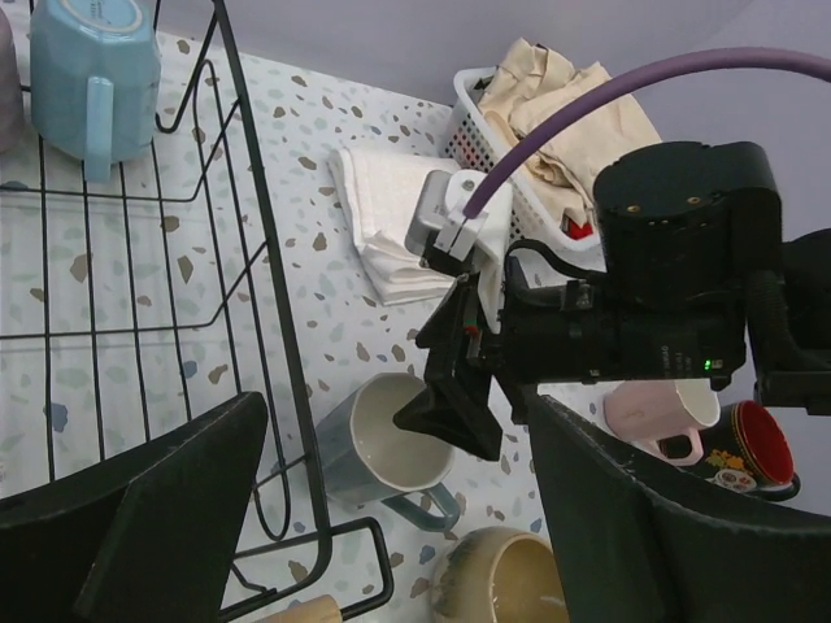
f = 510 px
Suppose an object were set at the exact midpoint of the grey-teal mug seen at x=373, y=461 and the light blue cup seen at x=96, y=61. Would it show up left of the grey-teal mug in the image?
Yes
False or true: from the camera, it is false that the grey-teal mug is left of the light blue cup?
True
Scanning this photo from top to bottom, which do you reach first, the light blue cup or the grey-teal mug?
The light blue cup
